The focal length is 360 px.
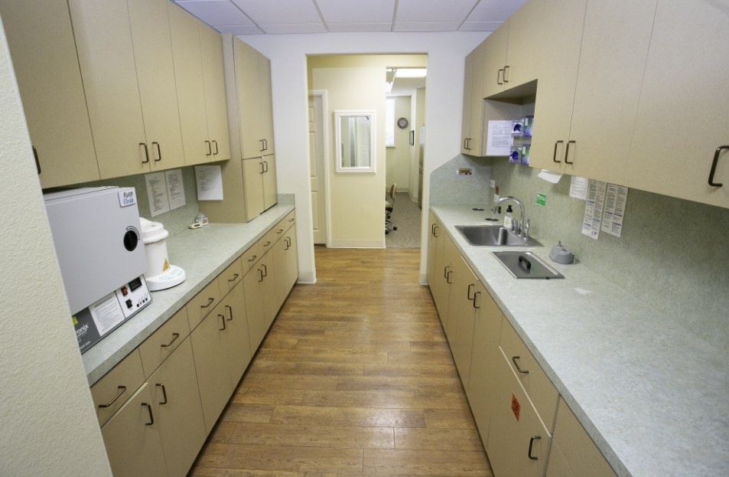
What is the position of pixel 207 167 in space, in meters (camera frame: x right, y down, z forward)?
(-1.28, -0.58, 2.96)

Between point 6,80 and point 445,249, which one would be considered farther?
point 445,249

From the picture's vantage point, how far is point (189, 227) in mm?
2877

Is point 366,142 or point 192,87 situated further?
point 366,142

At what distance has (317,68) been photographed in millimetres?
4797

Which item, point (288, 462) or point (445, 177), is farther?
point (445, 177)

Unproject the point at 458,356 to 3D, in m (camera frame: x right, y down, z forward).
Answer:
(0.64, 0.80, 2.47)

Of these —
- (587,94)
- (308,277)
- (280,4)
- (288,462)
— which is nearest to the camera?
(587,94)

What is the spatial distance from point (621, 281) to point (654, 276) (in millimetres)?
209

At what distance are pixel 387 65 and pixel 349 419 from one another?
4.24 meters

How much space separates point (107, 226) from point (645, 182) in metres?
1.80

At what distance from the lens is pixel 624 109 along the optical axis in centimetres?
124

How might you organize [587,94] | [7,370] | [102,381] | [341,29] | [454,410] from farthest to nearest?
[341,29], [454,410], [587,94], [102,381], [7,370]

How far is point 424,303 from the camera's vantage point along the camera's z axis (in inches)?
143

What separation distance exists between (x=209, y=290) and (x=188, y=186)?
1.34m

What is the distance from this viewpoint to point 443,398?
233 centimetres

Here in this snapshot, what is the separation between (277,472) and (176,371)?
736 millimetres

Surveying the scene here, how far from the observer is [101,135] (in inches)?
60.4

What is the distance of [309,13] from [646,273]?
2.88 meters

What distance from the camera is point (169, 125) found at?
2062 mm

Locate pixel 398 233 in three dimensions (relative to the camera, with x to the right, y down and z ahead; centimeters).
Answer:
(59, -8, 621)

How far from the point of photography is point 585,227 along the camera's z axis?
1981mm

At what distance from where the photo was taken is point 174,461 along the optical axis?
1571mm
